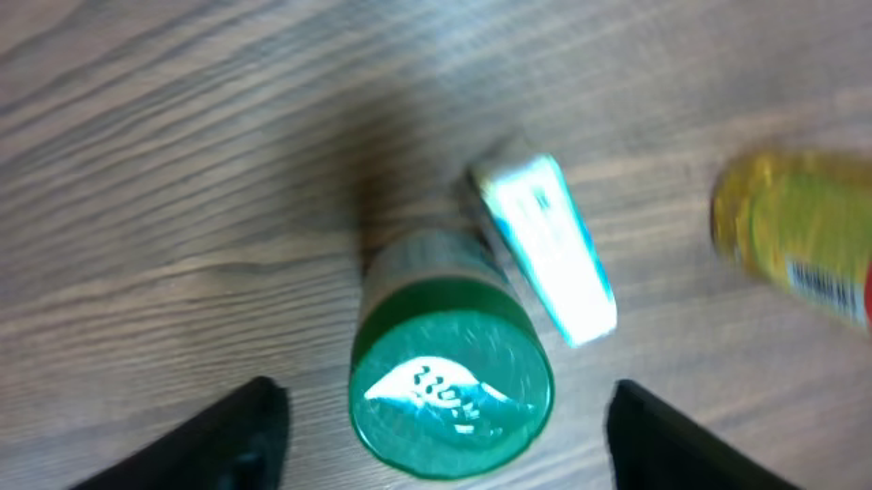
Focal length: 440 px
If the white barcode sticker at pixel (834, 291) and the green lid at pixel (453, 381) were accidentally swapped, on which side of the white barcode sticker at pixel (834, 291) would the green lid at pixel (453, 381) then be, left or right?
Right
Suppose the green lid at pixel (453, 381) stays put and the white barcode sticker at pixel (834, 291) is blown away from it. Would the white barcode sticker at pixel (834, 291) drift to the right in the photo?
Yes
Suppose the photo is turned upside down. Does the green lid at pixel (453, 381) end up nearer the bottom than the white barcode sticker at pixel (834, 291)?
No
